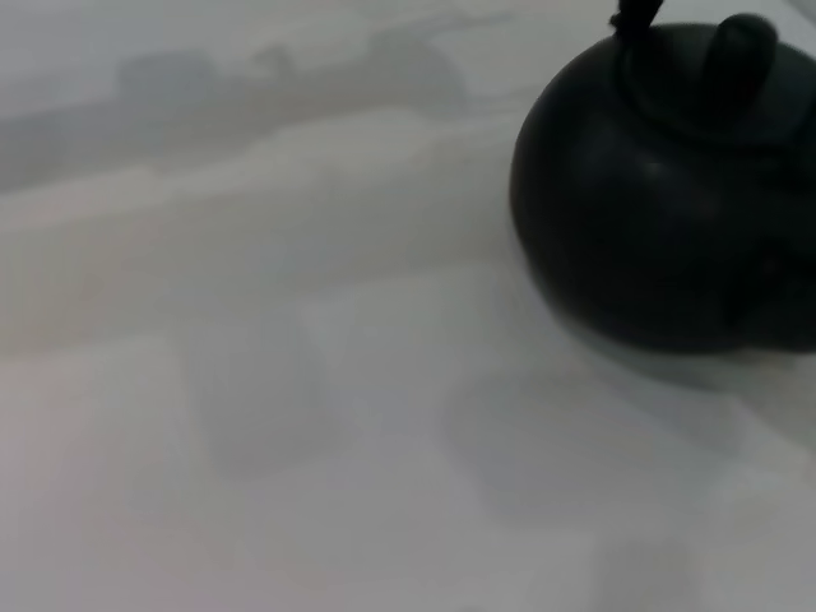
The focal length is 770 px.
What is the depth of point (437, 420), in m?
0.275
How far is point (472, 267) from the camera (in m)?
0.325
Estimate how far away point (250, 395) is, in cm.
28.1
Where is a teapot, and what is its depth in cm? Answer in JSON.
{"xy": [650, 205], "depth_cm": 25.7}
